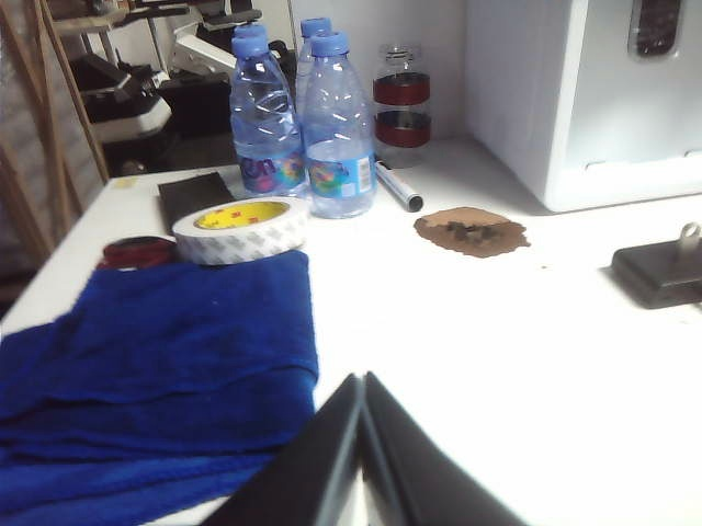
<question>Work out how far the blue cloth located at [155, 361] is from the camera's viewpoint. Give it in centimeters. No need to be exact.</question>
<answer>31</answer>
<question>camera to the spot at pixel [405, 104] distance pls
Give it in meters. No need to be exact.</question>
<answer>0.54</answer>
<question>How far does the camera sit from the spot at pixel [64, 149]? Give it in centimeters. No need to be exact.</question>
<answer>183</answer>
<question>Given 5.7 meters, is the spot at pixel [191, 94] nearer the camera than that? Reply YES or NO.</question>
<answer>YES</answer>
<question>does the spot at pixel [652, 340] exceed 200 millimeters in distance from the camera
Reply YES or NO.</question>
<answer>YES</answer>
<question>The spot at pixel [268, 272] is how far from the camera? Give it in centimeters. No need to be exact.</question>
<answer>37</answer>
